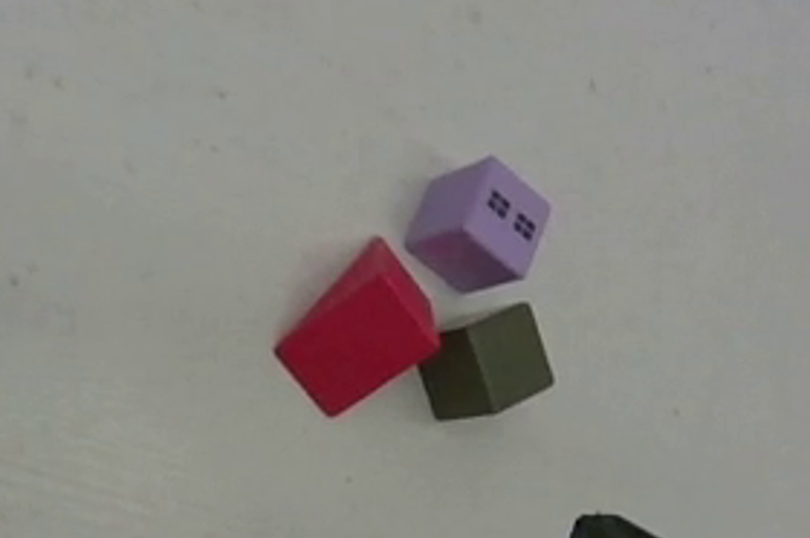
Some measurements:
Input: How must the red block at pixel (365, 334) translate in the camera frame (left/right, up/down, forward/back) to arrive where the purple house block at pixel (481, 218) is? No need to be exact.
Output: right 0.04 m, up 0.04 m, forward 0.02 m
Input: Is the purple house block at pixel (481, 218) narrow enough to fit between fingers that open to 0.02 m? Reply YES or NO.
Output: NO
